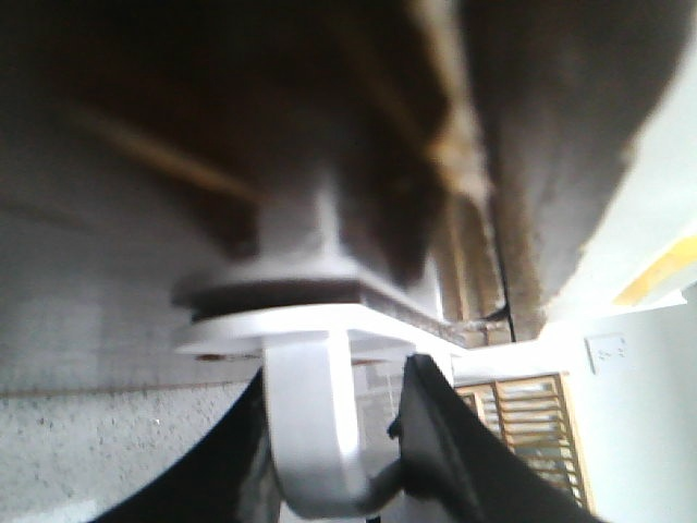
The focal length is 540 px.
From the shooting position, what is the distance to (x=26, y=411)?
228 mm

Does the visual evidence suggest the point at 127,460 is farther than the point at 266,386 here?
Yes

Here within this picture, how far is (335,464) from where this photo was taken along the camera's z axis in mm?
84

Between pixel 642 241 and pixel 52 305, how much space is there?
4.15 inches

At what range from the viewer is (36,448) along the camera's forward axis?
9.04 inches

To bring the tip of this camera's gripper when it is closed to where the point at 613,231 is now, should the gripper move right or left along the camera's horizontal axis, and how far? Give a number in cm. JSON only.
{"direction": "right", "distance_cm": 4.6}

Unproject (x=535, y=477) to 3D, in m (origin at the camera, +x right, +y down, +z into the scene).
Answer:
(0.025, 0.032, 0.072)

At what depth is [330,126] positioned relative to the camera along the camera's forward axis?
0.141 ft

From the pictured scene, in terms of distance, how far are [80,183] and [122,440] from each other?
272 millimetres

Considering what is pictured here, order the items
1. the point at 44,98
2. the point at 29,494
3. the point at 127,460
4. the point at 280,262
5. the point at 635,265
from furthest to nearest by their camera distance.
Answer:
the point at 127,460
the point at 29,494
the point at 635,265
the point at 280,262
the point at 44,98

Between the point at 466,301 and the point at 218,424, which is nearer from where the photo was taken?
the point at 218,424

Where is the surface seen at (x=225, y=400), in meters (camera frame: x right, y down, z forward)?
(-0.087, 0.114, 0.383)

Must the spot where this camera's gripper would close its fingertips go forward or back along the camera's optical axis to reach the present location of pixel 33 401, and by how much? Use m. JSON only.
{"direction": "forward", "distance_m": 0.116}

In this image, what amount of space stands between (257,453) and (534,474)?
0.039m

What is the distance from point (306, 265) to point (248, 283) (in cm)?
1.1

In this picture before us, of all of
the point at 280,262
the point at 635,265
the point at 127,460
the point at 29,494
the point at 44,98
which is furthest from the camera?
the point at 127,460

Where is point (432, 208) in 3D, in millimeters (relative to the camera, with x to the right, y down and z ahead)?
(10, -4, 64)

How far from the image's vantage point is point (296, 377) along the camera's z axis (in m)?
0.089

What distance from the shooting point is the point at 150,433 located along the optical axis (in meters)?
0.300

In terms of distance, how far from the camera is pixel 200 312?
9.7cm

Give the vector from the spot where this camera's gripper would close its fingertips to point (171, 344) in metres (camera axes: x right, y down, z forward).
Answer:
(-0.042, -0.008, 0.012)

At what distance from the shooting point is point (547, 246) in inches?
3.67

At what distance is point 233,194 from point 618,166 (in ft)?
0.142

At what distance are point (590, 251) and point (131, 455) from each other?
26.3 centimetres

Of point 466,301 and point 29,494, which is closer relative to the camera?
point 466,301

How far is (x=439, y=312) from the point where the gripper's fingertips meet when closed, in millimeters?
40

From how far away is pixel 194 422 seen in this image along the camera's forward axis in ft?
1.123
